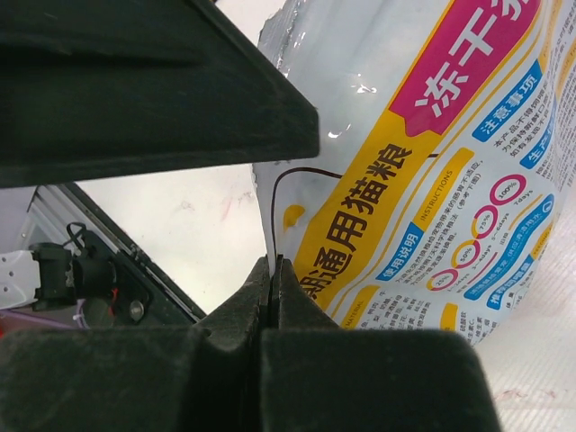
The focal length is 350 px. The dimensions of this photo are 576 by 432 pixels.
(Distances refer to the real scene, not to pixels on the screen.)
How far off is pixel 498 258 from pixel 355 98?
0.411 ft

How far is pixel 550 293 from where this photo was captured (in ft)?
1.00

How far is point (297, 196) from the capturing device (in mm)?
128

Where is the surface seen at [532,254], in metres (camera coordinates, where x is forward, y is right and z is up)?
(0.197, 0.136, -0.020)

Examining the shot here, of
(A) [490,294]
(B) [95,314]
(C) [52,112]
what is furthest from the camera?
(B) [95,314]

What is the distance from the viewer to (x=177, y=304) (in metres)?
0.51

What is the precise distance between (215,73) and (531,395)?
37.1cm

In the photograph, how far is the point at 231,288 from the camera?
1.519ft

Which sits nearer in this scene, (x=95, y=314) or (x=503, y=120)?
(x=503, y=120)

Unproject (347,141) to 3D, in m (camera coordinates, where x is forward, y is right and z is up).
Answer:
(0.127, 0.021, 0.027)

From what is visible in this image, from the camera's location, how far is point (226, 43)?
0.246 ft

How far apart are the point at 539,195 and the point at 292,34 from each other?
14.3 centimetres

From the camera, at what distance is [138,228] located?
21.98 inches

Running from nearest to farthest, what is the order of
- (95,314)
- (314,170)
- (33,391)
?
(33,391) < (314,170) < (95,314)

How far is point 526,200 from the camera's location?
0.557 feet

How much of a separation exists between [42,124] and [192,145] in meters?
0.03

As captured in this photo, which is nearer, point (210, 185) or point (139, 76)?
point (139, 76)

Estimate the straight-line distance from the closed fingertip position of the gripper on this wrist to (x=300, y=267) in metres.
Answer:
0.01

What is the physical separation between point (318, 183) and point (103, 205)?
22.91 inches

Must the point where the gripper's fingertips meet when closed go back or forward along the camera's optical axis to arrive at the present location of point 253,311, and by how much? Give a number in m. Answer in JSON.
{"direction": "back", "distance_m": 0.061}

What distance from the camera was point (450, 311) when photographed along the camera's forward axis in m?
0.20

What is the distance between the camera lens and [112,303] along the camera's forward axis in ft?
1.84

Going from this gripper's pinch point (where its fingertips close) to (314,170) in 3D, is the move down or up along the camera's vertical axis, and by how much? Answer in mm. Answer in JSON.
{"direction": "up", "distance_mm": 37}

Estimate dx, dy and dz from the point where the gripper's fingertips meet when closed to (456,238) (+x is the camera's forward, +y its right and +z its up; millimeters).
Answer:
(15, 84, 10)

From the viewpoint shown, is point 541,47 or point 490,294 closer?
point 541,47

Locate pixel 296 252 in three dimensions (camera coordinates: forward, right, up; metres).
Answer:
(0.136, 0.002, -0.013)

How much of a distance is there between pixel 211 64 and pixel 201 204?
440 mm
